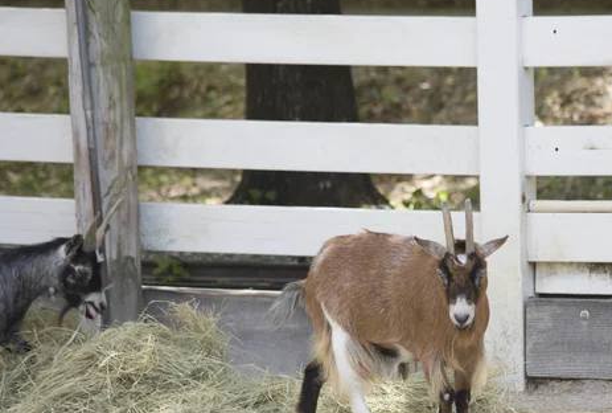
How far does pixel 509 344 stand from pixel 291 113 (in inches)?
188

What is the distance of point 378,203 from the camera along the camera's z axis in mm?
17282

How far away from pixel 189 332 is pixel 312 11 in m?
4.70

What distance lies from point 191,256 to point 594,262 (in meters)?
5.16

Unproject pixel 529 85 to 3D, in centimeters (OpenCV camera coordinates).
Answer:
(106, -57, 1272)

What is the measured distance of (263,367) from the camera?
13.4 m

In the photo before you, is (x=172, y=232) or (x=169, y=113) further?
(x=169, y=113)

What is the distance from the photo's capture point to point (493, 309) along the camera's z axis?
41.5 ft

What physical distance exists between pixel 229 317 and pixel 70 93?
1372 mm

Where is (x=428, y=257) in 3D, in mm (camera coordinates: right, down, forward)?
(491, 203, 10728)

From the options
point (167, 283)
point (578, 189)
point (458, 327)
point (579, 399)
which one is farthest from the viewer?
point (578, 189)

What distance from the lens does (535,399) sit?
1260cm

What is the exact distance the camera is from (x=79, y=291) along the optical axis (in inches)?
501

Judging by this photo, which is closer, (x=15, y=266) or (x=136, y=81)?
(x=15, y=266)

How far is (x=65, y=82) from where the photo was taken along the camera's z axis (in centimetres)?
2404

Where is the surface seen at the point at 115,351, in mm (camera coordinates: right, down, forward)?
(-875, 665, 12350)

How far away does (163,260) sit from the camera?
15.6 m

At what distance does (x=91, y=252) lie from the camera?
12670mm

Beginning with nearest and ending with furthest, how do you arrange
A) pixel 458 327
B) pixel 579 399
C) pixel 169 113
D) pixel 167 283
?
pixel 458 327, pixel 579 399, pixel 167 283, pixel 169 113

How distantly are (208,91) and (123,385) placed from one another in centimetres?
1113

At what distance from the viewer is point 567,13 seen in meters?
24.3

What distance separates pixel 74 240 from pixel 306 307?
1239 millimetres
